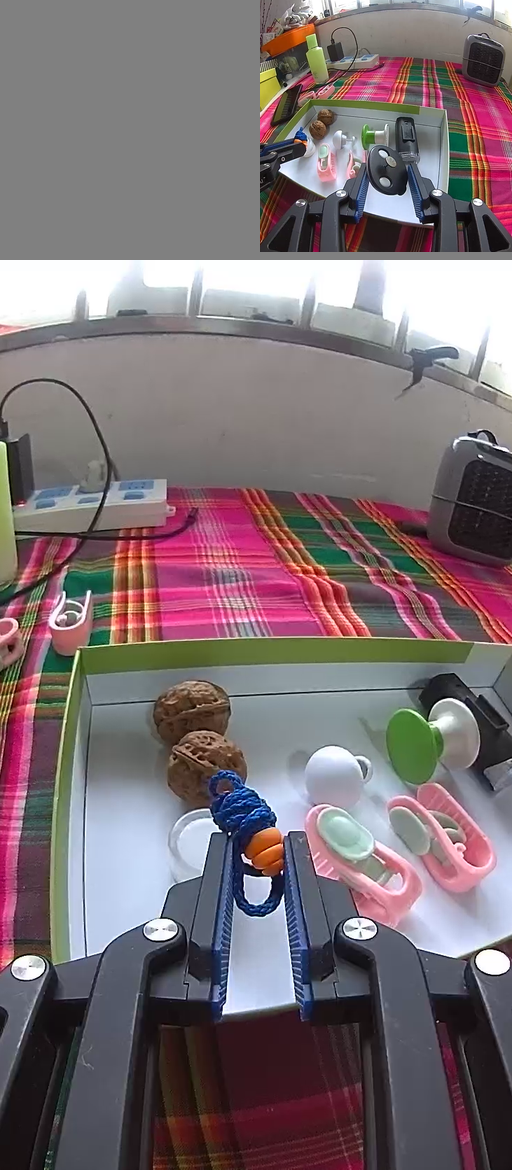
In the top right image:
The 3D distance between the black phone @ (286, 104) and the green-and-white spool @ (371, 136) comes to 280 mm.
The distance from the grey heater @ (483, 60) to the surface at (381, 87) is 272 mm.
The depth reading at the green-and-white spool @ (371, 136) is 167 mm.
